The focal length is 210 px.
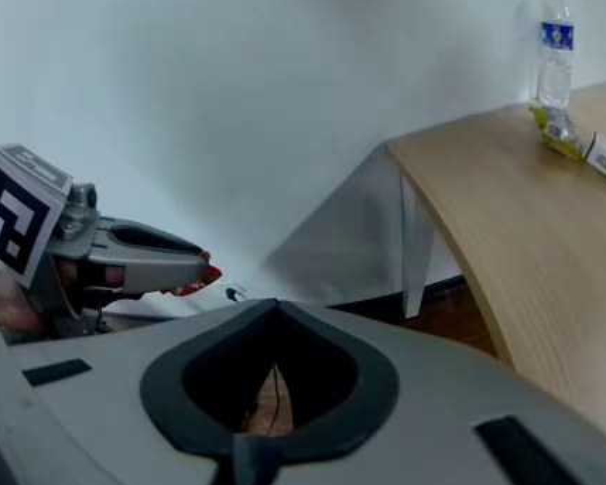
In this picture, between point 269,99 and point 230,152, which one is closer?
point 269,99

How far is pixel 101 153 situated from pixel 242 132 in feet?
1.177

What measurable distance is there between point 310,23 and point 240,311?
0.349 m

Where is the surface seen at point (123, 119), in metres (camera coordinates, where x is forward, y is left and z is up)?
(0.285, 0.352, 0.225)

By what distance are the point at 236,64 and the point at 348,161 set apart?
0.259 metres

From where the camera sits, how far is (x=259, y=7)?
0.582ft

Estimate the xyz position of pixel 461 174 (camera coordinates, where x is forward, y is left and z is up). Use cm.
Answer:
(24.0, -21.2, 8.0)

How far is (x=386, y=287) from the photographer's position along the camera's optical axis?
0.777 metres

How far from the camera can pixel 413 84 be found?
0.265 meters

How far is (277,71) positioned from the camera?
251mm

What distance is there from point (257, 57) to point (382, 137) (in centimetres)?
25.1

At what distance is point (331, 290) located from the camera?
2.532ft

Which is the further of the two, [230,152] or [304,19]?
[230,152]

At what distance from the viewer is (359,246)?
1.906 ft

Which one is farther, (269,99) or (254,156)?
(254,156)

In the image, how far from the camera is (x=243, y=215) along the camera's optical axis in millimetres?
482

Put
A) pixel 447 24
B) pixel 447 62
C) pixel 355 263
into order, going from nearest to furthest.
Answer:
pixel 447 24
pixel 447 62
pixel 355 263

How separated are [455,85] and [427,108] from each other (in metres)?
0.066

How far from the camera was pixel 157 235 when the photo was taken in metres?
0.187

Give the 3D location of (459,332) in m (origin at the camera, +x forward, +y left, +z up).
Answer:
(0.733, -0.603, -0.371)

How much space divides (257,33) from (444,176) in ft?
1.087

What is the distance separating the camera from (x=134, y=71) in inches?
8.70

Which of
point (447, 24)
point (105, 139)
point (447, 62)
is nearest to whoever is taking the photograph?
point (447, 24)
